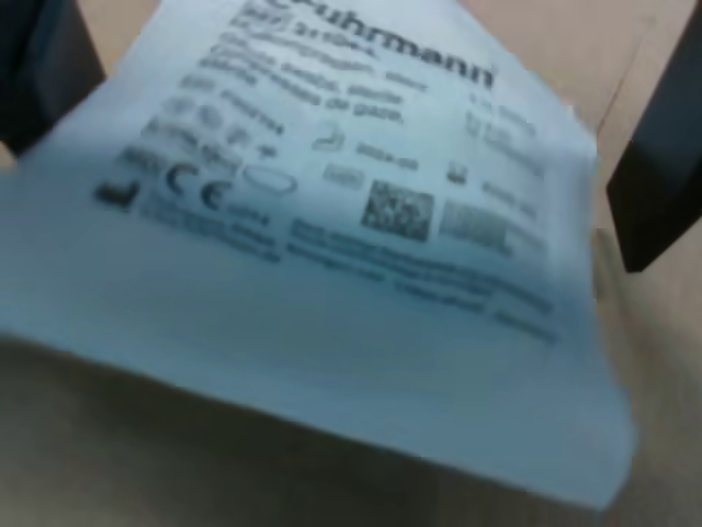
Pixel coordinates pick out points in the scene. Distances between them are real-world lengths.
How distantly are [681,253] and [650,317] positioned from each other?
0.02 meters

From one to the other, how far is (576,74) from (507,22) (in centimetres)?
2.3

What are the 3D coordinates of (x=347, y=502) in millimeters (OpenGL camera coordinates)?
(-1, -34, -95)

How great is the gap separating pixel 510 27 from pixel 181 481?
5.05 inches

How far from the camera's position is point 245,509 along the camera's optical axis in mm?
93

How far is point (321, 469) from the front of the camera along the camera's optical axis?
0.10 metres

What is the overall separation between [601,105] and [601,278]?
4.6 centimetres

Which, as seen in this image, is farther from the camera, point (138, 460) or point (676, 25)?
point (676, 25)

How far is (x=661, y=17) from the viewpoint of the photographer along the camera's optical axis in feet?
0.57

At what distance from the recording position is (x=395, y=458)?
0.10 m

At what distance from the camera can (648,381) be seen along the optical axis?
113 millimetres

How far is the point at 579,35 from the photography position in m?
0.17

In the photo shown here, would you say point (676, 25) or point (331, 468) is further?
point (676, 25)

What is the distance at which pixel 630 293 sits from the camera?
12.3 cm

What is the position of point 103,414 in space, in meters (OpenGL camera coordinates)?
(-0.036, -0.022, -0.098)

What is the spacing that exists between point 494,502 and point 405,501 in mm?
13

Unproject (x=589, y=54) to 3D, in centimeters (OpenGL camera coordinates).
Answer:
(5.5, 4.9, -16.1)

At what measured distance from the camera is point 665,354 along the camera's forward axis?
11.6cm

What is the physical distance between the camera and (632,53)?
0.532ft
